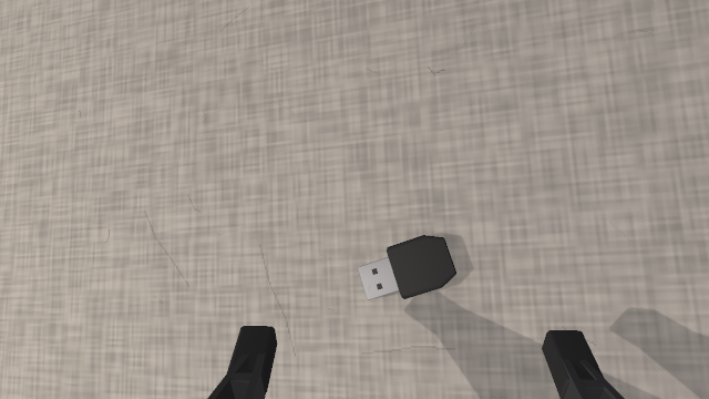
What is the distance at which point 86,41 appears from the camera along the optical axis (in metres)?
0.219

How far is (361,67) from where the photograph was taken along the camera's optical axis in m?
0.177

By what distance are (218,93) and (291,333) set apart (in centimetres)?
10.3

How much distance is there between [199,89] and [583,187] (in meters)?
0.154

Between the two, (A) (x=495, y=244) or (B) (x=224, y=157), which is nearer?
(A) (x=495, y=244)

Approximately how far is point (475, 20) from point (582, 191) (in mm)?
71

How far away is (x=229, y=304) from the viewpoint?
180mm

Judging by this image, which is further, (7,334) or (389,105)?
(7,334)

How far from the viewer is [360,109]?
0.175 m

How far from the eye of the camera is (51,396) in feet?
0.650

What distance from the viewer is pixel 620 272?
0.143 meters

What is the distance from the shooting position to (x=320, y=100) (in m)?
0.180

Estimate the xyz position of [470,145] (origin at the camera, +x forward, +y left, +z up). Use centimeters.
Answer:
(16.1, -4.1, 1.9)

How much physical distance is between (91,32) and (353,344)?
189mm

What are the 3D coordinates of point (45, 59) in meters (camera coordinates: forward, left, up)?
(0.225, 0.151, 0.068)

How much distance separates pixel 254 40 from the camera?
0.631ft

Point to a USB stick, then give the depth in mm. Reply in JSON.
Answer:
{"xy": [409, 268], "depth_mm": 154}

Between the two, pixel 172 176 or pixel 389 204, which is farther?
pixel 172 176
